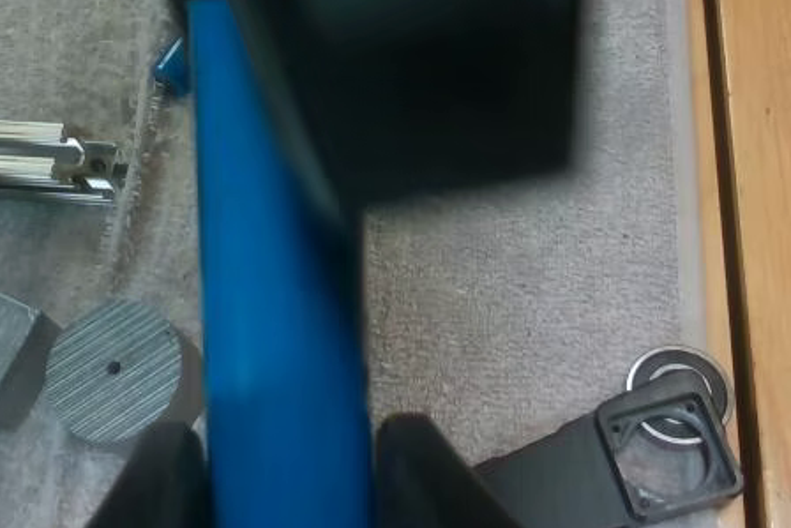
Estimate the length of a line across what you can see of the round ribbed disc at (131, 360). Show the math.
Actual size ≈ 4.8 cm
Endpoints: (57, 410), (174, 332)
Size in the image = √((174 - 57)² + (410 - 332)²) = 141 px
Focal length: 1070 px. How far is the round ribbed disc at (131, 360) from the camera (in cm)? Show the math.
Depth = focal length · actual size / size in the image = 1070 · 4.8 / 141 = 36.4 cm
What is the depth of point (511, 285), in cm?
37.3
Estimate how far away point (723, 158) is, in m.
0.375
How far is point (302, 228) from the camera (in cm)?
9.2
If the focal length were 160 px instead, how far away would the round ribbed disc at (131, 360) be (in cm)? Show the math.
Depth = focal length · actual size / size in the image = 160 · 4.8 / 141 = 5.4 cm
